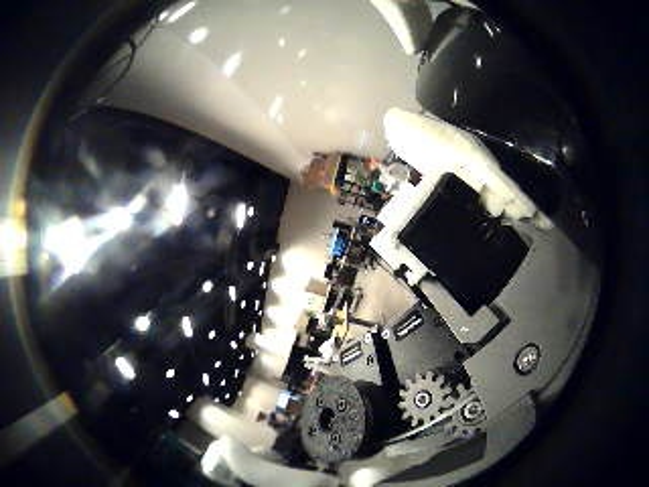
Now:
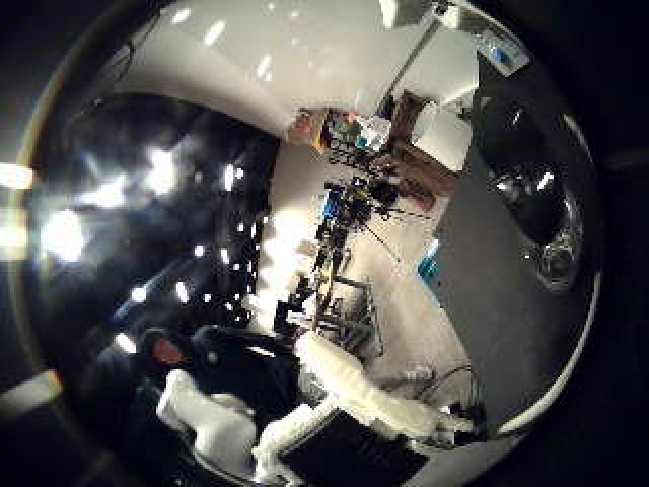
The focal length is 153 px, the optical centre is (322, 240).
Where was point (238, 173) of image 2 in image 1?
[249, 211]
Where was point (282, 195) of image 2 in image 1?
[292, 234]
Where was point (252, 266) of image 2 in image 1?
[258, 305]
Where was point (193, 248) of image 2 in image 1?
[200, 282]
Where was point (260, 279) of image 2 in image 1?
[266, 317]
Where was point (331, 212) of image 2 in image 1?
[341, 250]
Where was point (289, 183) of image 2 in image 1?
[299, 223]
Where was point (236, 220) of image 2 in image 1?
[245, 256]
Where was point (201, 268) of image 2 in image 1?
[208, 303]
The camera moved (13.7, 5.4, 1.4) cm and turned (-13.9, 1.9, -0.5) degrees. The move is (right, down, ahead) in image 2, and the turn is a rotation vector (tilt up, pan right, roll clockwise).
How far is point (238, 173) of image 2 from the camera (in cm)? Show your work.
In image 1: (249, 211)
Lens distortion: too large to triangulate
Depth: about 387.1 cm
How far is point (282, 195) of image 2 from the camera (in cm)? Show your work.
In image 1: (292, 234)
Lens distortion: small
Corrected for the turn = (292, 234) rotated by (13.9, -1.9, 0.5) degrees = (286, 195)
Disparity in x = 286 - 282 = 4 px, too small to triangulate
Depth: about 562.9 cm
